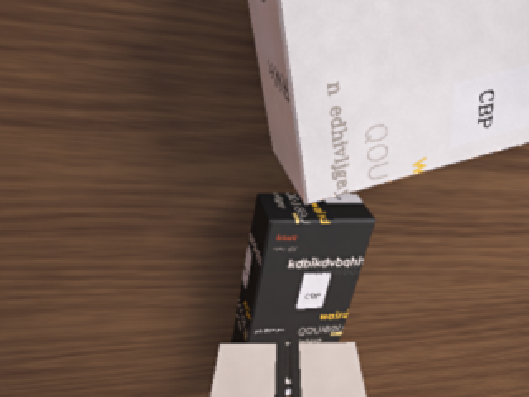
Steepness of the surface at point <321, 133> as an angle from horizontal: 0 degrees
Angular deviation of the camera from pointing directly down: 34 degrees
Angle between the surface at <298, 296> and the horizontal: 0 degrees
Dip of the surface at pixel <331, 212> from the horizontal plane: 88 degrees
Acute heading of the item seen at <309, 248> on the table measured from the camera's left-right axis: 81 degrees
